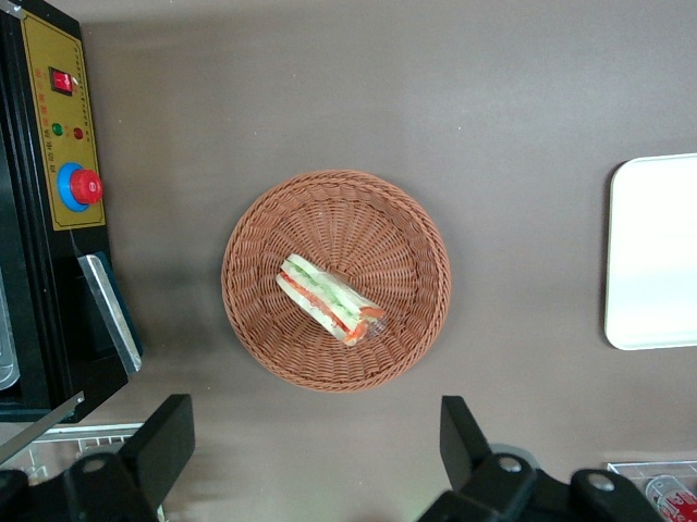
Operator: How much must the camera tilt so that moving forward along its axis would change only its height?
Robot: approx. 12°
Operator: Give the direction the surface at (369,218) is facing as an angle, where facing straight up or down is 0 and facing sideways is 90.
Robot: approx. 3°
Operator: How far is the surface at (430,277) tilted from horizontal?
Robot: approx. 60°
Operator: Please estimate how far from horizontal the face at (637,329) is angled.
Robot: approx. 1°
